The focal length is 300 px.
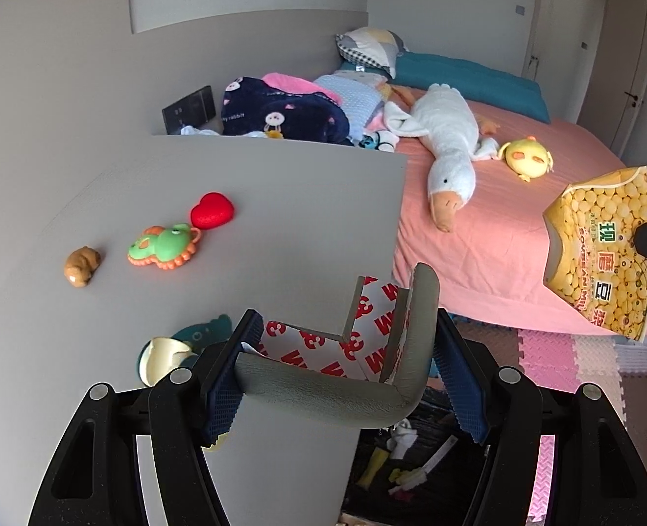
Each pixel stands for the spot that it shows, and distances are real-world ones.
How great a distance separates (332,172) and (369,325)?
0.944ft

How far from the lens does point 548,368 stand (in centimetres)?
86.3

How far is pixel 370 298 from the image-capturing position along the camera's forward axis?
0.13 meters

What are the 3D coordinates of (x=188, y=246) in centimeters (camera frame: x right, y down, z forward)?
(-12.5, -1.4, 25.9)

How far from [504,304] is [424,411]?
0.47 meters

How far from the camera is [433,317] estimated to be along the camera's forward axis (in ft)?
0.31

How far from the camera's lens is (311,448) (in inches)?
6.47

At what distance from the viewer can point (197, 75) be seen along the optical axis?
0.56 meters

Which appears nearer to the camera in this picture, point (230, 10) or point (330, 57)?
point (230, 10)

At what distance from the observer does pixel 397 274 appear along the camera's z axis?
94.1 centimetres

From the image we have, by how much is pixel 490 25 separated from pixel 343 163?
9.460 feet

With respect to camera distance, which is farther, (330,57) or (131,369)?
(330,57)

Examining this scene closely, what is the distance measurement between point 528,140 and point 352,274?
1.08 m

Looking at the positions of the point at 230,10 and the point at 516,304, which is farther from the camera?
the point at 516,304

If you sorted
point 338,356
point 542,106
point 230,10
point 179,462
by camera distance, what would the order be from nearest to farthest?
point 179,462
point 338,356
point 230,10
point 542,106

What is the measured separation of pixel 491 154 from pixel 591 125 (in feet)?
8.24

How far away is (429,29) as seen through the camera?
202.9cm

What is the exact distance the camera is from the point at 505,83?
1.40 metres

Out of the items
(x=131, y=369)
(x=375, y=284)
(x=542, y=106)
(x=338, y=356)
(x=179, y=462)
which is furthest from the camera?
(x=542, y=106)

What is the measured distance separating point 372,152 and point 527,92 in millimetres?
1820

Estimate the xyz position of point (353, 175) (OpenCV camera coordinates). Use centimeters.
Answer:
(3.7, -11.0, 36.7)

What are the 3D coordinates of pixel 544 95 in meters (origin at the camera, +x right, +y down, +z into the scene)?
(2.946, -2.234, 2.784)

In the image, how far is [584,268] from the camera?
0.12m
